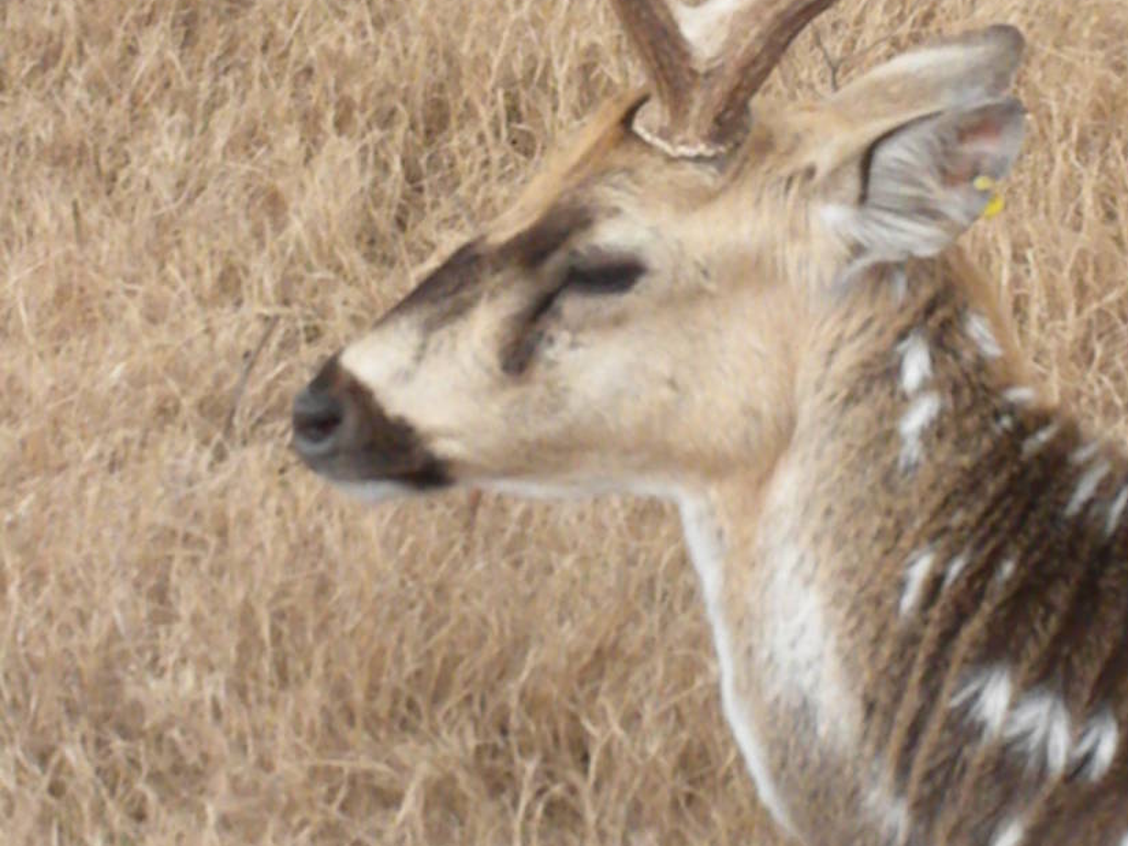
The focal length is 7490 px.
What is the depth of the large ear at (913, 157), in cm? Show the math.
Opposite edges: (926, 46), (924, 258)
Physical span ≈ 12.0 cm
Span in pixels = √((926 - 924)² + (258 - 46)²) = 212 px
Distance = focal length × physical span / span in pixels = 7490 × 12.0 / 212 = 424.0 cm
